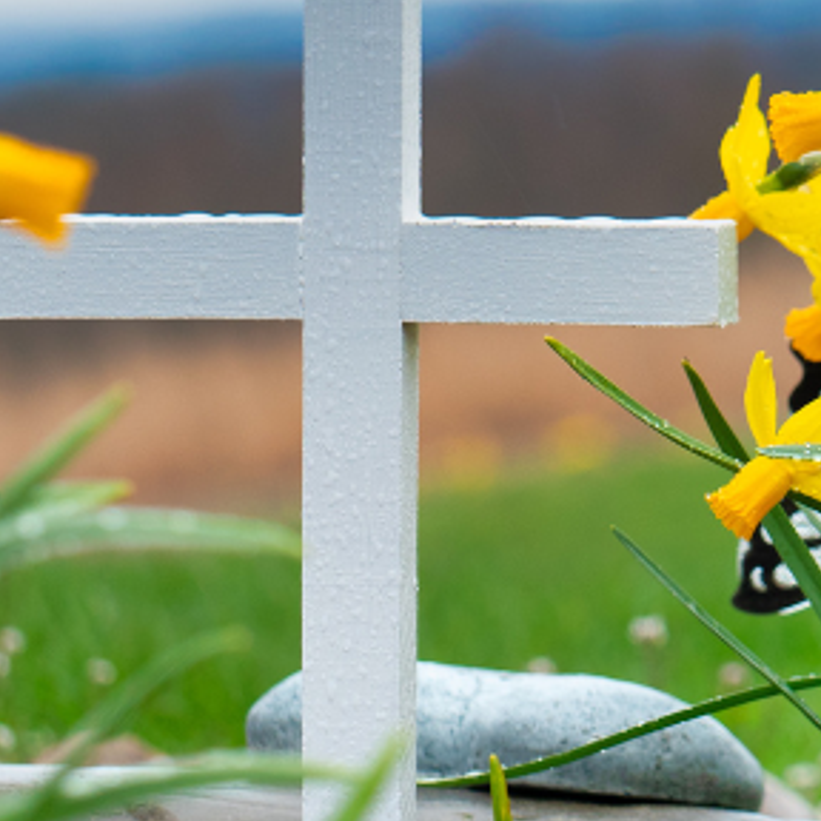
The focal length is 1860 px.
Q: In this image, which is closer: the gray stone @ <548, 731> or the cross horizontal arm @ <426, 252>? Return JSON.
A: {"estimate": "cross horizontal arm"}
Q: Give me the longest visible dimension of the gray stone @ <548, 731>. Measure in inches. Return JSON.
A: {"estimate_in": 7.0}
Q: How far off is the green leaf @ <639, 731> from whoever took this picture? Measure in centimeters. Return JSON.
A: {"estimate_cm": 47.6}
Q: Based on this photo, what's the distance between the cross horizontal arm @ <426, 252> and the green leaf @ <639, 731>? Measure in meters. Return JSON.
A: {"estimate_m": 0.150}
